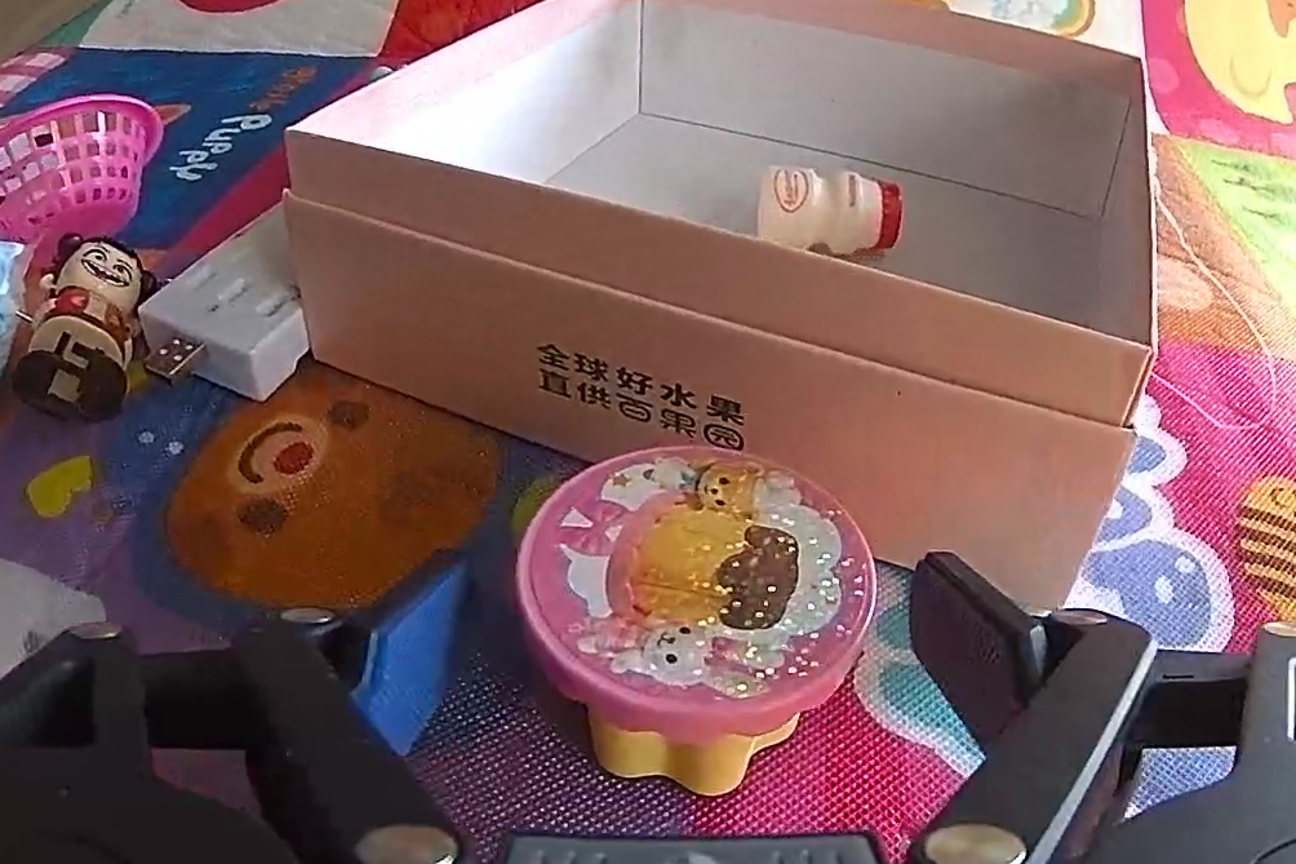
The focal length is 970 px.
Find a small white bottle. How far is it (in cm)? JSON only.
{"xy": [840, 213], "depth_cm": 28.8}
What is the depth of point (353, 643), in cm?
10.0
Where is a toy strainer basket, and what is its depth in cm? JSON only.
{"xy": [50, 172], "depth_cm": 25.9}
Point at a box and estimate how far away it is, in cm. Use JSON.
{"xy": [524, 242], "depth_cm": 19.6}
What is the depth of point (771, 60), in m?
0.352
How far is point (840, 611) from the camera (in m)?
0.128
